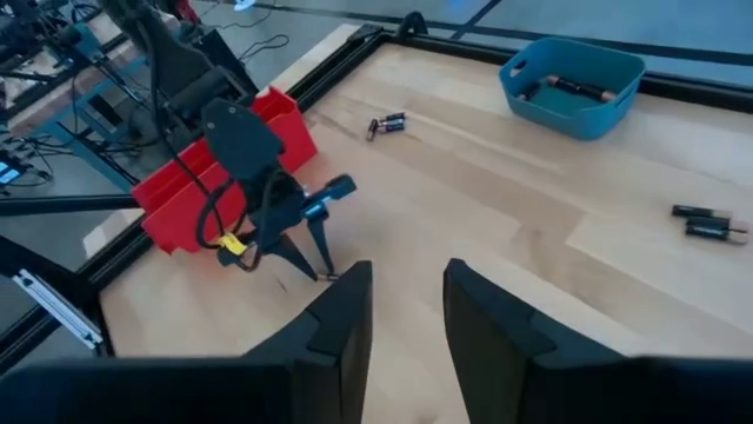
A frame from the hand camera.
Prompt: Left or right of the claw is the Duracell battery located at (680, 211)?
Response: right

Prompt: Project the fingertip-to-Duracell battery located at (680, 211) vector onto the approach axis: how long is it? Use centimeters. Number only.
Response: 25.1

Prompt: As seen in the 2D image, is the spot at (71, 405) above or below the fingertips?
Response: below

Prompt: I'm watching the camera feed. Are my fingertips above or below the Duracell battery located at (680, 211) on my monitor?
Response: below

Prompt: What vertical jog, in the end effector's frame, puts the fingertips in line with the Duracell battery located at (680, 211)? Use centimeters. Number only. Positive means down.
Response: 7.6

